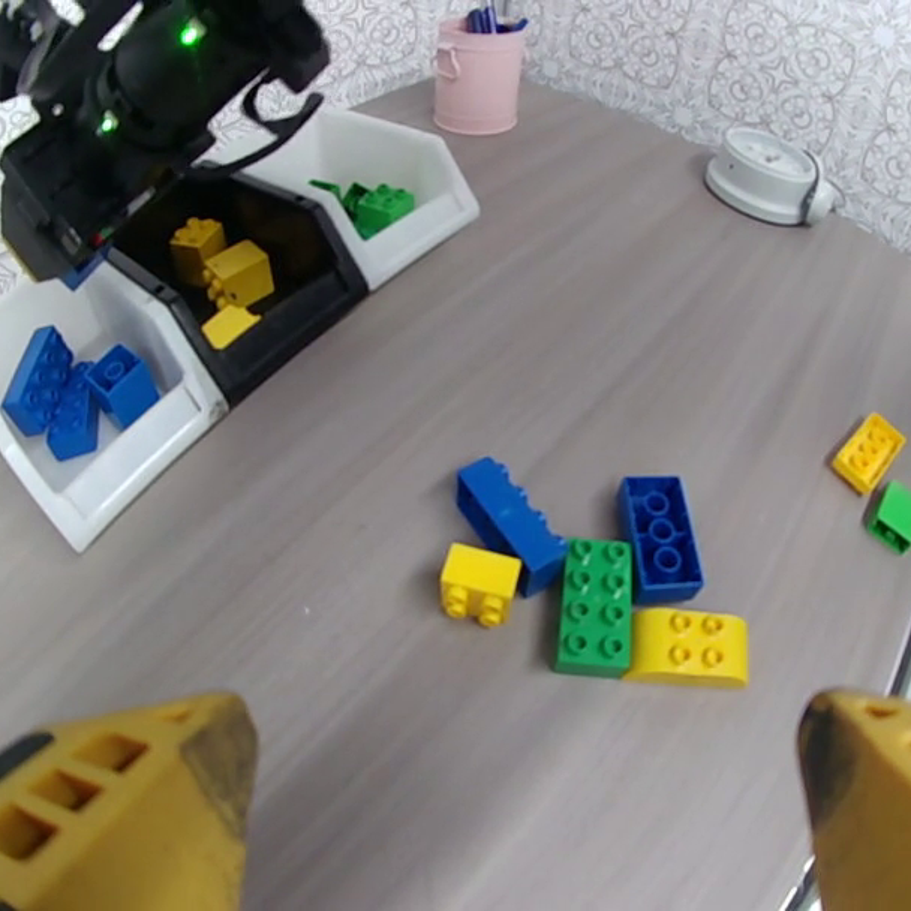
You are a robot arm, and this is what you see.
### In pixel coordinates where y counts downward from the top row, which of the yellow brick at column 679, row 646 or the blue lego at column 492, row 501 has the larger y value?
the yellow brick

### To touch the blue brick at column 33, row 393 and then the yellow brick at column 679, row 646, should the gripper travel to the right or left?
right

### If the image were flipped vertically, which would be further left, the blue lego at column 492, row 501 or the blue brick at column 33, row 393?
the blue brick

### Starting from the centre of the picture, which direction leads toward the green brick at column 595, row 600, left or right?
right

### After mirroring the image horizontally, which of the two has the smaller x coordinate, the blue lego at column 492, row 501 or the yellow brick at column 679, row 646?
the yellow brick

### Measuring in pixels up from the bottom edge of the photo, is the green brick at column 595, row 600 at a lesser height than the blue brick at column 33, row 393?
yes

